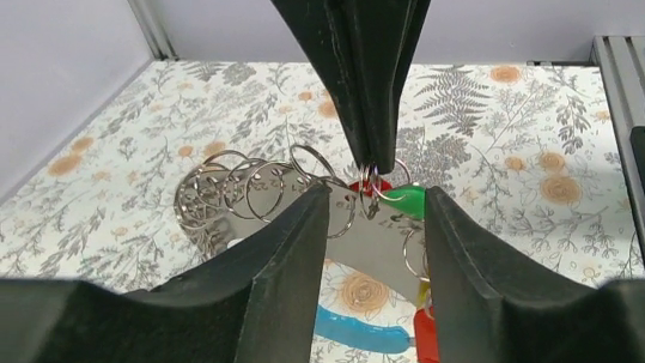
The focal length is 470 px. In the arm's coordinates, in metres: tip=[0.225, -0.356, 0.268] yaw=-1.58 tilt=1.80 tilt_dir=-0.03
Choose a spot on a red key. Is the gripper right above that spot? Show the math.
Red key: at (384, 186)
Where the gripper would land: (373, 193)
Error right in the picture: about 0.001 m
Error up in the picture: about 0.024 m
Picture right, in the arm's axes = (cos(yaw), sin(yaw)) = (cos(-1.58), sin(-1.58)) = (-0.009, -1.000)
Picture up, in the arm's axes = (-sin(yaw), cos(yaw)) = (1.000, -0.009)
Move = error right * picture right + error up * picture up = 0.001 * (-0.009, -1.000) + 0.024 * (1.000, -0.009) = (0.024, -0.001) m
New position = tip + move = (0.225, -0.356) + (0.024, -0.001) = (0.249, -0.357) m
Length of the move = sqrt(0.024^2 + (-0.001)^2) = 0.024 m
Lined up (within 0.02 m)? 0.024 >= 0.02, so no
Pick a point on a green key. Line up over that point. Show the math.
Green key: at (408, 198)
Where the gripper would land: (373, 193)
Error right in the picture: about 0.010 m
Error up in the picture: about 0.019 m
Picture right, in the arm's axes = (cos(yaw), sin(yaw)) = (cos(-1.58), sin(-1.58)) = (-0.009, -1.000)
Picture up, in the arm's axes = (-sin(yaw), cos(yaw)) = (1.000, -0.009)
Move = error right * picture right + error up * picture up = 0.010 * (-0.009, -1.000) + 0.019 * (1.000, -0.009) = (0.019, -0.010) m
New position = tip + move = (0.225, -0.356) + (0.019, -0.010) = (0.244, -0.366) m
Length of the move = sqrt(0.019^2 + (-0.010)^2) = 0.021 m
Lined up before moving (within 0.02 m)? 0.021 >= 0.02, so no
